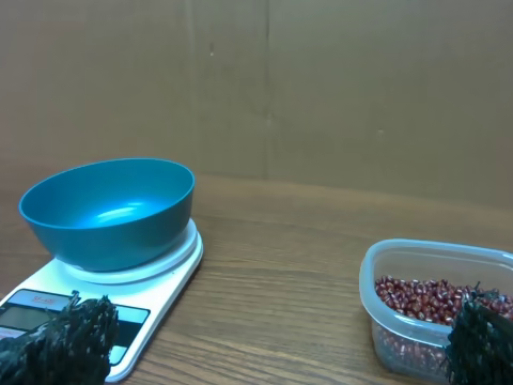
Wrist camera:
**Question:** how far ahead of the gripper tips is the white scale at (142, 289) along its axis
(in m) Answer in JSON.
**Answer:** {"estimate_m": 0.196}

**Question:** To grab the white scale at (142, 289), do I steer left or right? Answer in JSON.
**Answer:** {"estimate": "left"}

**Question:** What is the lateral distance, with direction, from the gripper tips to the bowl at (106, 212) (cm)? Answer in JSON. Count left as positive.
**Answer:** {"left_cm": 22.5}

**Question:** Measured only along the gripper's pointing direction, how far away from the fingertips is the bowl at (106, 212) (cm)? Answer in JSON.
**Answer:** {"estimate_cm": 30.2}

